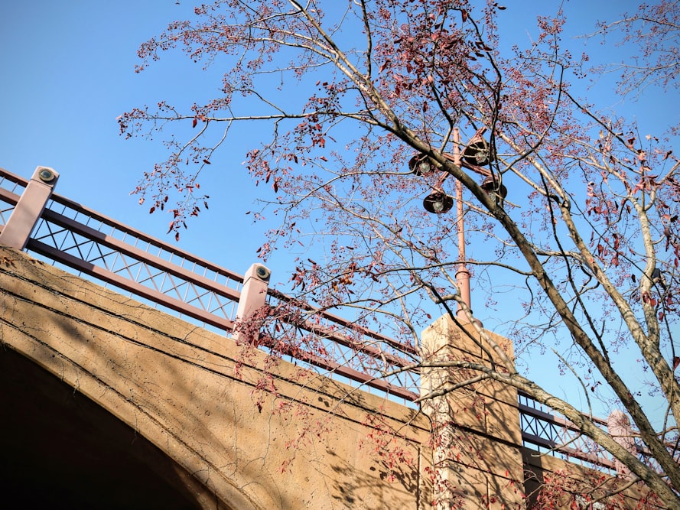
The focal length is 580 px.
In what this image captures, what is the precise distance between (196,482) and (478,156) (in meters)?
4.06

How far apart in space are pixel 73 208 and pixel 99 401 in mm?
1948

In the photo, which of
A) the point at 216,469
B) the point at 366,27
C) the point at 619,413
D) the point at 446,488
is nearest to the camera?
the point at 366,27

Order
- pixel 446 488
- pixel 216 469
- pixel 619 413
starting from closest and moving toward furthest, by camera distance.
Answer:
pixel 216 469 → pixel 446 488 → pixel 619 413

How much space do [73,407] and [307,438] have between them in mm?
2327

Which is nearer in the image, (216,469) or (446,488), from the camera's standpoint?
(216,469)

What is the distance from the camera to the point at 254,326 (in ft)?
19.8

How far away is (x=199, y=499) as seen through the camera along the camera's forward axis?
18.3ft

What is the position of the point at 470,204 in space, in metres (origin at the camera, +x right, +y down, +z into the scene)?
(1.48, -0.57, 6.55)

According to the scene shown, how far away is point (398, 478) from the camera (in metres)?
6.51

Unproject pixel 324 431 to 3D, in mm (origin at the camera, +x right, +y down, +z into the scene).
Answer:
(-165, 1911, 6241)

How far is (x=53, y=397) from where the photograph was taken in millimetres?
5369

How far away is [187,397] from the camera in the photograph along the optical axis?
18.3ft

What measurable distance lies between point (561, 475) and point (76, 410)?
5541mm

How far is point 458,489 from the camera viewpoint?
6.43 metres

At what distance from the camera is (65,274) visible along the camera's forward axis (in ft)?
17.8

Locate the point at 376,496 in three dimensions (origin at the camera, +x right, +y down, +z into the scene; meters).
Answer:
(0.40, 2.62, 6.27)

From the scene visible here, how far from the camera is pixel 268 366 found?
6.11 m

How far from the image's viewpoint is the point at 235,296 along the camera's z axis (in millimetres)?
6218

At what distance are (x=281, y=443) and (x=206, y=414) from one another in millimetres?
857

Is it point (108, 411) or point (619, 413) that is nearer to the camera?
point (108, 411)

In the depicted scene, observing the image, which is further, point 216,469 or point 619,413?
point 619,413

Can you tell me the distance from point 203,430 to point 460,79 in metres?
3.98
